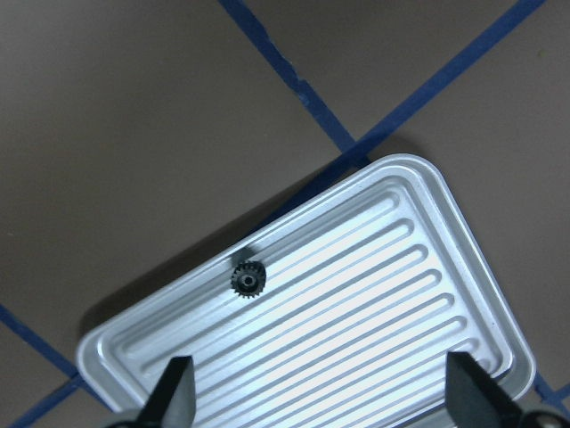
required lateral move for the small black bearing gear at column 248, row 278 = left
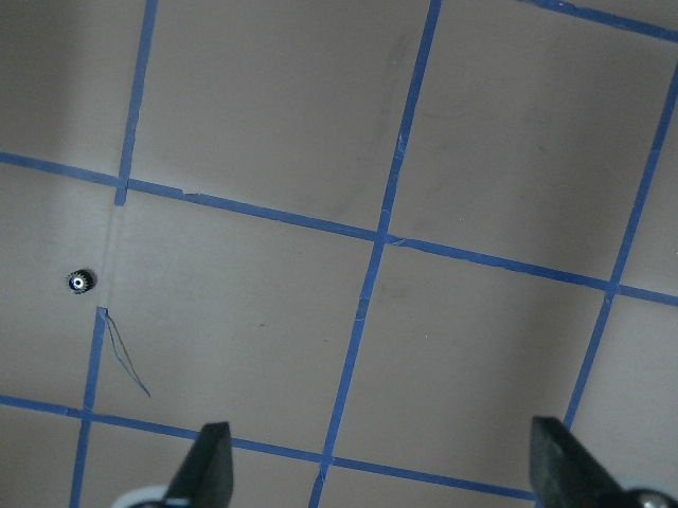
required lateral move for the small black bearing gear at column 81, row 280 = left
